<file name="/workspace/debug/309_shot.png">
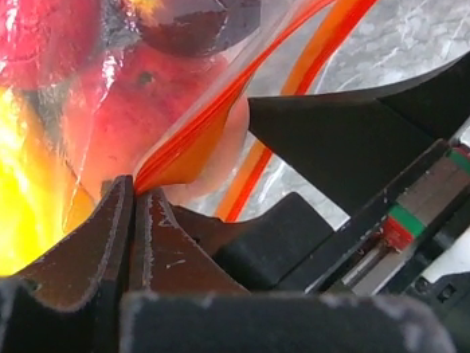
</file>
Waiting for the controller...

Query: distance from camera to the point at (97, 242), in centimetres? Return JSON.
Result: {"answer_cm": 9.4}
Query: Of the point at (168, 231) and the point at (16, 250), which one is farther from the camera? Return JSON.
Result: {"answer": "point at (16, 250)"}
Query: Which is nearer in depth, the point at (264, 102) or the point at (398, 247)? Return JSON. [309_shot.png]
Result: {"answer": "point at (398, 247)"}
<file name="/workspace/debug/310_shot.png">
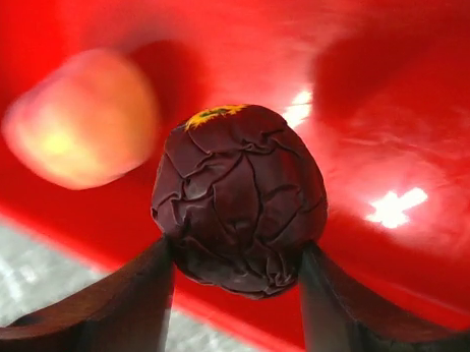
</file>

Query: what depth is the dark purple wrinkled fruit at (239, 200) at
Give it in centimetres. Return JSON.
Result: {"answer_cm": 12.6}
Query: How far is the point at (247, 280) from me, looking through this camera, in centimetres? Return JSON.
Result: {"answer_cm": 13.2}
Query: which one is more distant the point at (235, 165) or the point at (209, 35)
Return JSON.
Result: {"answer": "point at (209, 35)"}
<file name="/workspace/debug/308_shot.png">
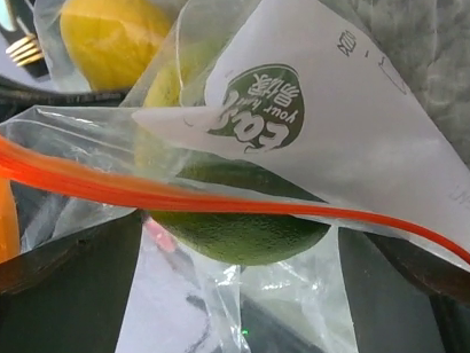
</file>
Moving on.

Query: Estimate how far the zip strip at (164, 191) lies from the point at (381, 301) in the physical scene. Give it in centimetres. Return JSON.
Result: {"answer_cm": 5.4}
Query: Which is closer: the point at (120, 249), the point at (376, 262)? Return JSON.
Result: {"answer": "point at (376, 262)"}
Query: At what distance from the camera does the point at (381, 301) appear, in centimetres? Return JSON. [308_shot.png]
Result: {"answer_cm": 9.8}
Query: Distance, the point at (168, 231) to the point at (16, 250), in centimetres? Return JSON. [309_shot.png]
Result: {"answer_cm": 13.6}
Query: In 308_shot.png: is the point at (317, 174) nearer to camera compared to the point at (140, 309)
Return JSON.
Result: {"answer": true}
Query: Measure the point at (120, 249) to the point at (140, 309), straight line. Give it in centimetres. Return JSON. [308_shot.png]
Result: {"answer_cm": 64.9}
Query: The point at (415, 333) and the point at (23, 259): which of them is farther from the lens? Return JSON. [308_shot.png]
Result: {"answer": "point at (23, 259)"}
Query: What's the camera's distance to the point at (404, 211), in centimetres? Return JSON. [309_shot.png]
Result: {"answer_cm": 11.6}
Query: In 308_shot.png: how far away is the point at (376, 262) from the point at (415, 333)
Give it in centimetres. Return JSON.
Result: {"answer_cm": 2.5}
